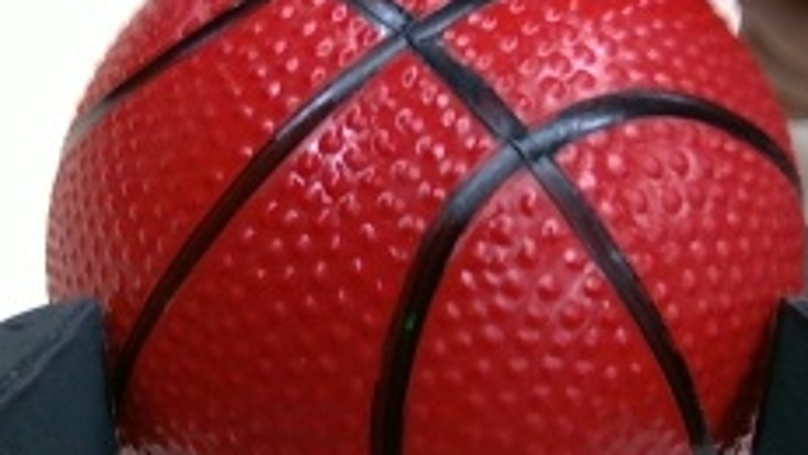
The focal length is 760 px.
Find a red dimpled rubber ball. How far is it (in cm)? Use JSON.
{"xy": [428, 215], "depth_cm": 7.7}
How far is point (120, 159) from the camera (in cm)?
8.9
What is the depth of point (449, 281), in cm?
7.7
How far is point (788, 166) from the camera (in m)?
0.095
